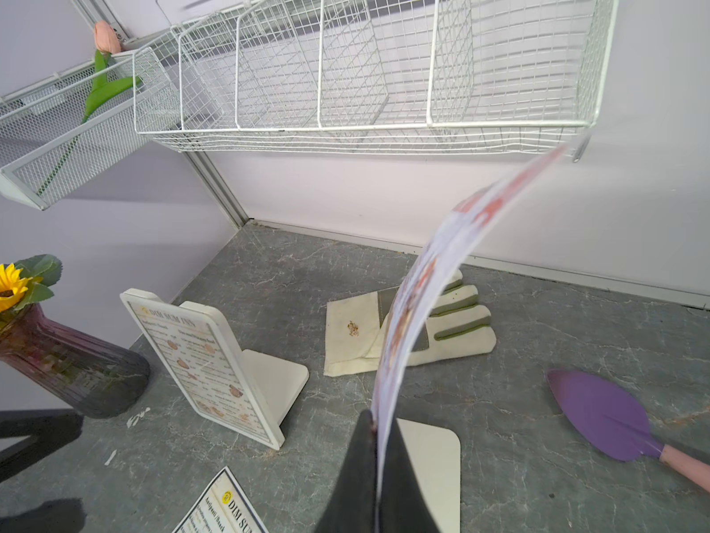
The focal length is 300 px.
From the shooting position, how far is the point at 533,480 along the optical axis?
0.307 meters

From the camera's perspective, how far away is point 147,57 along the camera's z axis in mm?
495

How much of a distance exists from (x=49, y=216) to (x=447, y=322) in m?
0.693

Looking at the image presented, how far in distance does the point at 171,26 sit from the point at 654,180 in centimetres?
66.9

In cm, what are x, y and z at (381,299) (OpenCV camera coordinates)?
(4.8, 5.1, 50.8)

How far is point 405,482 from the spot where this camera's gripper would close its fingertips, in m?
0.031

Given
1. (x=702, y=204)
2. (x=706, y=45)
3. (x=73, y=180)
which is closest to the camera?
(x=706, y=45)

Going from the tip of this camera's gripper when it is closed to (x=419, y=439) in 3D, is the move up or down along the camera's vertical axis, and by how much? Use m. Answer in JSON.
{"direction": "down", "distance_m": 0.147}

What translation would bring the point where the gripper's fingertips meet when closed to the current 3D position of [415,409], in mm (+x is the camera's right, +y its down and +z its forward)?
(73, 124, 291)

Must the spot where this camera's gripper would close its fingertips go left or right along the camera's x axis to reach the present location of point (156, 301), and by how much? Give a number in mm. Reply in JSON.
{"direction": "left", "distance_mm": 220}

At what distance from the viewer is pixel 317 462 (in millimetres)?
384

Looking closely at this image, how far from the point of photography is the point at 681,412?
300 millimetres

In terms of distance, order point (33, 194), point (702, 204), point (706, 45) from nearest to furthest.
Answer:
1. point (706, 45)
2. point (702, 204)
3. point (33, 194)

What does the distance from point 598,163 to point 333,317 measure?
418mm

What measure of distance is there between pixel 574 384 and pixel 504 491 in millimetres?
136

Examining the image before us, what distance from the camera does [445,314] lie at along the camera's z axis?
0.452m

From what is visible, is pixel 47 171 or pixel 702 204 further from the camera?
pixel 47 171

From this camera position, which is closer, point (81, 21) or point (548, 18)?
point (548, 18)

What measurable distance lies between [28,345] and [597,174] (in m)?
0.753

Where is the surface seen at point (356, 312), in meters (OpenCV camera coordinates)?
(0.004, 0.072, 0.507)

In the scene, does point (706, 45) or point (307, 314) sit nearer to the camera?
point (706, 45)

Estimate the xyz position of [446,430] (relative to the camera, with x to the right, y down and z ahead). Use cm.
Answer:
(11.2, 18.4, 35.8)

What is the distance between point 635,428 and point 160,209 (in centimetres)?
86.1

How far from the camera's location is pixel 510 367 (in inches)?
15.02

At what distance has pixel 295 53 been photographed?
16.51 inches

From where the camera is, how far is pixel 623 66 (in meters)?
0.266

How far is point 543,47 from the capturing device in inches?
11.24
